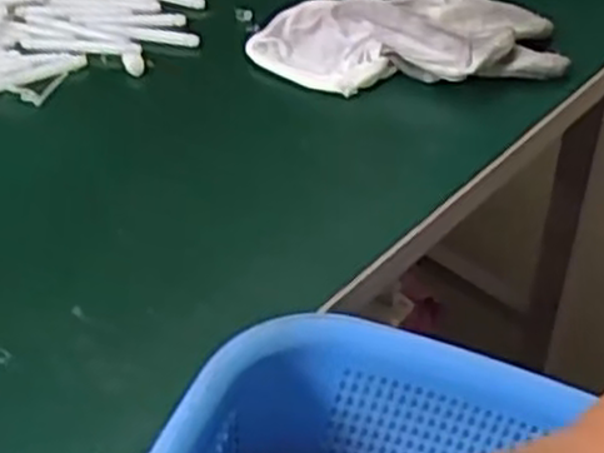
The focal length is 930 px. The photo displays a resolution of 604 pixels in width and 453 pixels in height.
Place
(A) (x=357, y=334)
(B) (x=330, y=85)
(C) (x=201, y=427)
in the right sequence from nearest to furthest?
(C) (x=201, y=427) → (A) (x=357, y=334) → (B) (x=330, y=85)

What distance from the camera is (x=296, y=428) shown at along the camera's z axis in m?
0.386

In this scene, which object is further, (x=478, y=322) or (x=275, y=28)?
(x=478, y=322)

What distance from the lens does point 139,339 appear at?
364mm

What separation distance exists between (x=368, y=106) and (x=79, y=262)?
15.4 cm

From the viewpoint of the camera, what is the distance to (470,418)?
1.193 ft

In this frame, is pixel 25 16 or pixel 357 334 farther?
pixel 25 16

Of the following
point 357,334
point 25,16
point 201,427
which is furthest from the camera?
point 25,16

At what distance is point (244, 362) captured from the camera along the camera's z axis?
1.122ft

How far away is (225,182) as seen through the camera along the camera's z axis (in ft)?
1.403

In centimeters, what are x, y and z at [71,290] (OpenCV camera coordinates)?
(-8.7, 2.4, 38.2)

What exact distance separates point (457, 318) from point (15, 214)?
0.772 metres

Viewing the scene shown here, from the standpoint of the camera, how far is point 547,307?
3.720 feet

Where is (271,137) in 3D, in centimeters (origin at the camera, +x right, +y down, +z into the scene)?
(-1.3, -4.2, 44.5)

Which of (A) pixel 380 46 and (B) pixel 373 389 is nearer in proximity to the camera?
(B) pixel 373 389

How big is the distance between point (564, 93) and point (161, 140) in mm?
198

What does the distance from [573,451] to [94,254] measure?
0.744 ft

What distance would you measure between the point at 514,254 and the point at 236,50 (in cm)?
67.4

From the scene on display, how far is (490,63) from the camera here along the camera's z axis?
45.0 centimetres

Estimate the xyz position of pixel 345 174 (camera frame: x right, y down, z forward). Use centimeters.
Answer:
(2.0, -2.4, 43.0)

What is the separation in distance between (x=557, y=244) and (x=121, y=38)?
28.22 inches

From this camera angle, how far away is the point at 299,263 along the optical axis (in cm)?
38.6

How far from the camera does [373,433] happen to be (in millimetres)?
381
